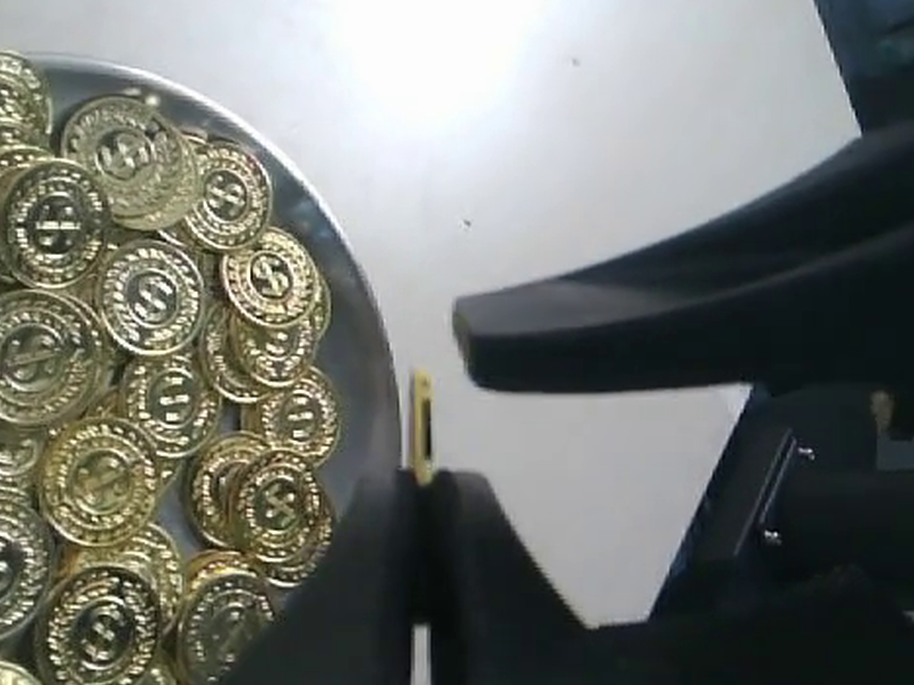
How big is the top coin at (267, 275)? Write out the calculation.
Actual size ≈ 2.8 cm
Endpoints: (250, 245), (295, 321)
Size in pixels = sqrt((295 - 250)^2 + (321 - 245)^2) = 88 px
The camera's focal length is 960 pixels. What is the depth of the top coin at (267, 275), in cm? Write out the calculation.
Distance = focal length * actual size / size in pixels = 960 * 2.8 / 88 = 30.5 cm
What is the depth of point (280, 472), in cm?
29.7
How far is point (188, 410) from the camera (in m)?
0.28
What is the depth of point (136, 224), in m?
0.27
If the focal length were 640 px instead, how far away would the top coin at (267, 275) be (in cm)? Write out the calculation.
Distance = focal length * actual size / size in pixels = 640 * 2.8 / 88 = 20.4 cm
